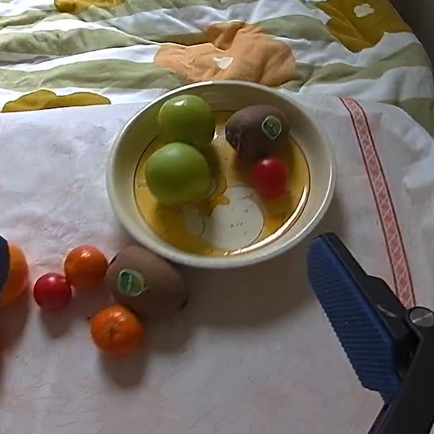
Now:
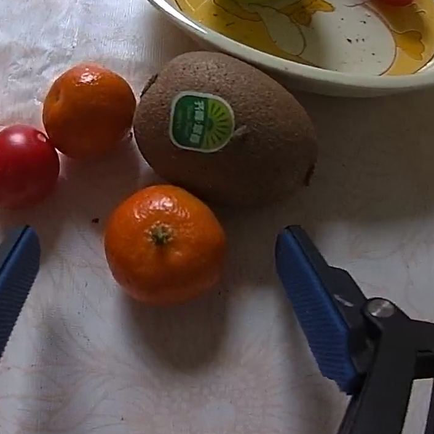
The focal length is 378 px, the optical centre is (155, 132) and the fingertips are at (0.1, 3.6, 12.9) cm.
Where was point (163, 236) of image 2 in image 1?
[112, 328]
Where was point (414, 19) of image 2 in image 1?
[283, 202]
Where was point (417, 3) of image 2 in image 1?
[290, 190]
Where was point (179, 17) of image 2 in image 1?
[129, 225]
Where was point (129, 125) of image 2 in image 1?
[104, 276]
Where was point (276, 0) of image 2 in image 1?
[195, 198]
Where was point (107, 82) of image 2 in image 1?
[94, 257]
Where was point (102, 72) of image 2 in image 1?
[92, 251]
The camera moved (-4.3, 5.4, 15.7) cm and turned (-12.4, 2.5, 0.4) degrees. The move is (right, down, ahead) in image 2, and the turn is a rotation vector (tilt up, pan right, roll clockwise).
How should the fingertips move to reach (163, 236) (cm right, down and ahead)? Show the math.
In image 1: (112, 328)
Lens distortion: too large to triangulate
Estimated depth ≈ 10.5 cm
Right of the camera = (x - centre x) · depth / focal length = (163 - 155) · 10.5 / 378 = 0.2 cm
Down from the camera = (y - centre y) · depth / focal length = (236 - 132) · 10.5 / 378 = 2.9 cm
From the fingertips = (right, down, depth) - fingertips = (0.2, 2.9, 10.5) - (0.1, 3.6, 12.9) = (0.1, -0.7, -2.4) cm
Is that point where the fingertips would close? maybe
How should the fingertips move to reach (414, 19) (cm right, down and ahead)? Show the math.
In image 1: (283, 202)
Lens distortion: too large to triangulate
Estimated depth ≈ 16.4 cm
Right of the camera ≈ 14.2 cm
Down from the camera ≈ -6.2 cm
From the fingertips = (right, down, depth) - fingertips = (14.2, -6.2, 16.4) - (0.1, 3.6, 12.9) = (14.1, -9.8, 3.5) cm
Is that point where the fingertips would close? no
